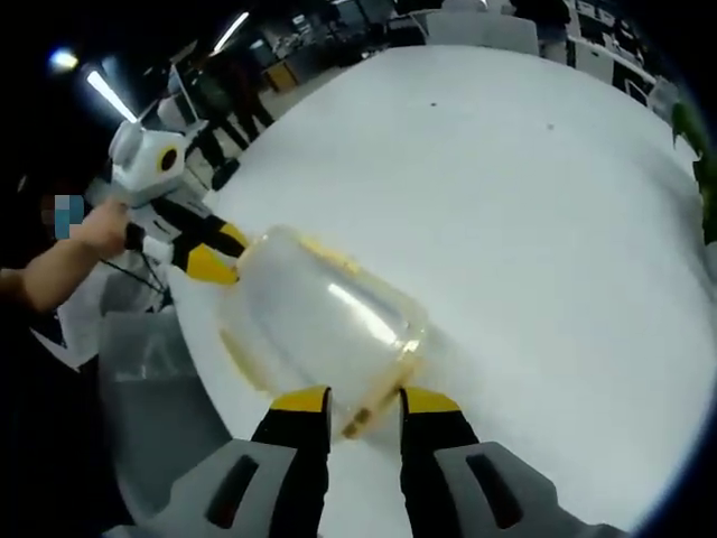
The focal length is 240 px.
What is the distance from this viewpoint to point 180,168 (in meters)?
0.174

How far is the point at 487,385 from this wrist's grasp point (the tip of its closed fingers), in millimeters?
100

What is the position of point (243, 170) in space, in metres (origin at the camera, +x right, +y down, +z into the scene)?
(-0.292, -0.260, 0.496)

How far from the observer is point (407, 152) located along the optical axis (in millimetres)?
301

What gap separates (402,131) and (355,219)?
0.614 feet

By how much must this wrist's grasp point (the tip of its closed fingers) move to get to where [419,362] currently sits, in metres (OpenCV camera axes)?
(0.037, 0.017, 0.059)

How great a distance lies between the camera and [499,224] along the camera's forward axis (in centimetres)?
20.9

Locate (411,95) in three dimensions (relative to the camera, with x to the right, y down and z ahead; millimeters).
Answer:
(105, -377, 385)

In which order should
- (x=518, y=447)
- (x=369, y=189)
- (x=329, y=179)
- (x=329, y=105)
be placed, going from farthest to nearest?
1. (x=329, y=105)
2. (x=329, y=179)
3. (x=369, y=189)
4. (x=518, y=447)

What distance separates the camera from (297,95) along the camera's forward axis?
3014 millimetres

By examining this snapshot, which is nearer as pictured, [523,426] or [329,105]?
[523,426]

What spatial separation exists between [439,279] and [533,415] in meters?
0.151

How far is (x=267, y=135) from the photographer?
0.562m

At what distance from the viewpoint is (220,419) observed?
0.248m

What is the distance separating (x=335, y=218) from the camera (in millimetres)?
292

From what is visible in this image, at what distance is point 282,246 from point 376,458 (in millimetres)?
209

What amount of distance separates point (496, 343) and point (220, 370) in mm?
323

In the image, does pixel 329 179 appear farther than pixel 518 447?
Yes

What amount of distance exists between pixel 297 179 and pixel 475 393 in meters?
0.386

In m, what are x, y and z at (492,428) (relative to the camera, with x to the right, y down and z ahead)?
(0.104, 0.121, 0.139)

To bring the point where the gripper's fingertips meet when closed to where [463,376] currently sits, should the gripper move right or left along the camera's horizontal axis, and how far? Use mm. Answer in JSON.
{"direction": "right", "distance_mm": 71}

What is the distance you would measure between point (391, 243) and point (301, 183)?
0.678 ft

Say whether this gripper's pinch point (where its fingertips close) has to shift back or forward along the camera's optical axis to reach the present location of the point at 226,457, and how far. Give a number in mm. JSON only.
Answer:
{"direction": "back", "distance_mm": 85}

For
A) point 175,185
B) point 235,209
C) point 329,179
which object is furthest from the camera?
point 235,209

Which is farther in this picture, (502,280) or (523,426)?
(502,280)

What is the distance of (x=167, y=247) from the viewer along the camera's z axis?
0.491ft

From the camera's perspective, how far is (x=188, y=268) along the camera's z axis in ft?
0.526
